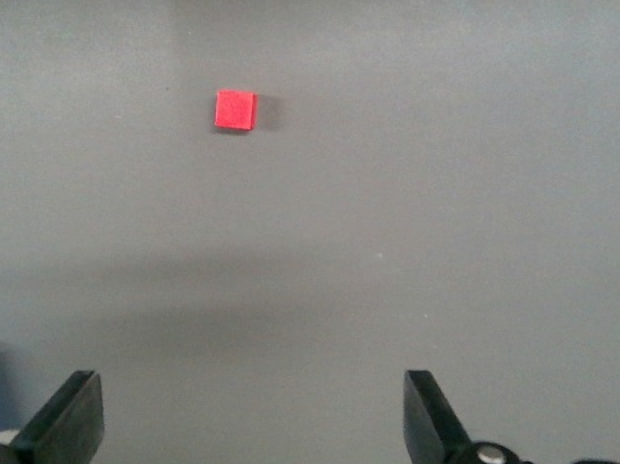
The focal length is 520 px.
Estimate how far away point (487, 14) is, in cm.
50.4
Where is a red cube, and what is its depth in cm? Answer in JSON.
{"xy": [236, 104], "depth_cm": 52.8}
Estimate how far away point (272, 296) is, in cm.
58.2
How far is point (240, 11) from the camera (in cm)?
52.2
